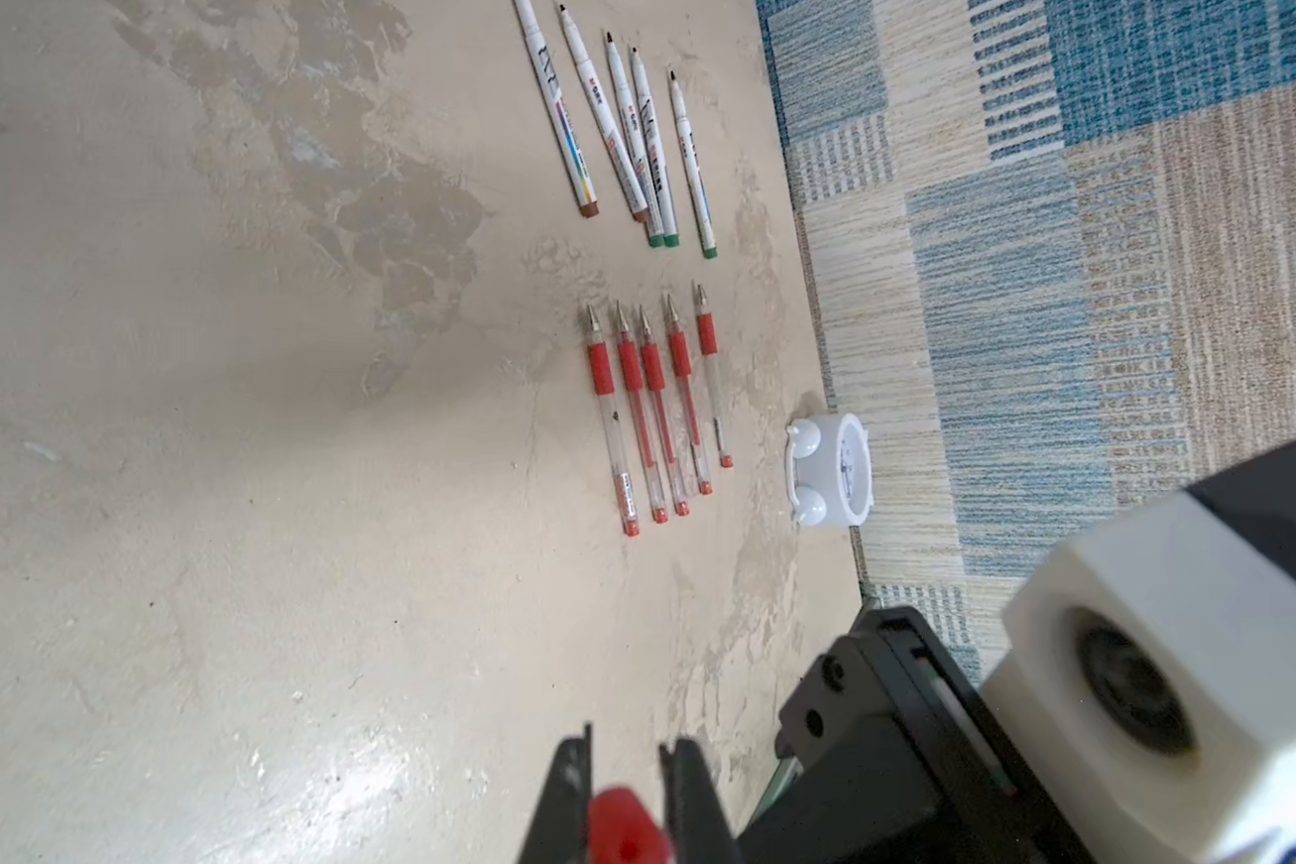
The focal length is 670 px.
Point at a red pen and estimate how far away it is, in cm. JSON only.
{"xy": [672, 321], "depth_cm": 48.0}
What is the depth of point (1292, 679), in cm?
8.1
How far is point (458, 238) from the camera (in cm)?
33.0
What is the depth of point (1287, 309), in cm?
52.9
